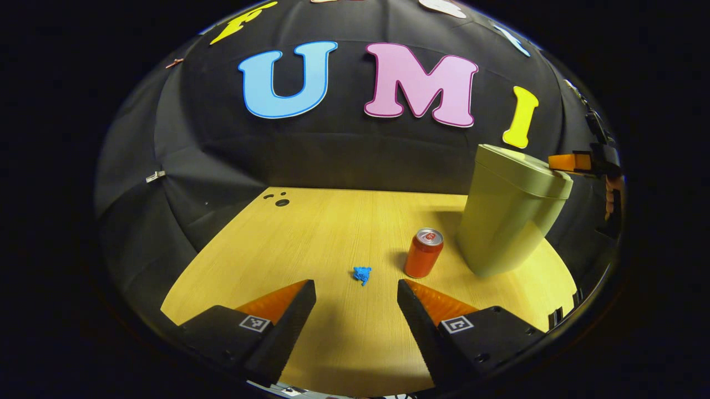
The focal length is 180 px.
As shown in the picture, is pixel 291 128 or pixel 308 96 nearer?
pixel 308 96

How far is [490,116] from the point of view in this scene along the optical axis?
39.5cm

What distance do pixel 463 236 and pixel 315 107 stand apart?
59.4 centimetres

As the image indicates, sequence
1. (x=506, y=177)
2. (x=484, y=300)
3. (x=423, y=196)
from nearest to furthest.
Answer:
(x=506, y=177) < (x=484, y=300) < (x=423, y=196)

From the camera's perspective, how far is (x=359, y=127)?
0.501 m

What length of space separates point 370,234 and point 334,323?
282mm

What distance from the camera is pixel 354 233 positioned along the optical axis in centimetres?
47.6

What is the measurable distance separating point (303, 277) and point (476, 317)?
34.7 cm

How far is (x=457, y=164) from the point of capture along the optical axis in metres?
0.548

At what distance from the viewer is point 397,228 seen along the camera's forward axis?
0.495 metres

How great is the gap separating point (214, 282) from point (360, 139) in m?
0.618

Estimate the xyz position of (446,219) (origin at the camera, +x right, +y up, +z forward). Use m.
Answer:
(0.304, -0.052, 0.532)

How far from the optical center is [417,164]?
57.3cm

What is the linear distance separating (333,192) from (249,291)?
1.658ft

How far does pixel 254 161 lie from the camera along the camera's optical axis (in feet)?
1.956

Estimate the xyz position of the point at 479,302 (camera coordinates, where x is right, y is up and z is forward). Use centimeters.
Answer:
(26.6, -23.5, 25.4)

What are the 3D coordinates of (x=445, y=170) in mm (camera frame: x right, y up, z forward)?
(329, 142, 574)

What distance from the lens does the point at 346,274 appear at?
355 millimetres

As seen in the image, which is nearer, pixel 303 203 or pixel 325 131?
pixel 325 131

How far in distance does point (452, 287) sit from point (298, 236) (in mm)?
410

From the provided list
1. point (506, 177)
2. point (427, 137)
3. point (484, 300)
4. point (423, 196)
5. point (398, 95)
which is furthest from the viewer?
point (423, 196)

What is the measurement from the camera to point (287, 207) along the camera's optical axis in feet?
1.934

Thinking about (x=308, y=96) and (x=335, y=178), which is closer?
(x=308, y=96)
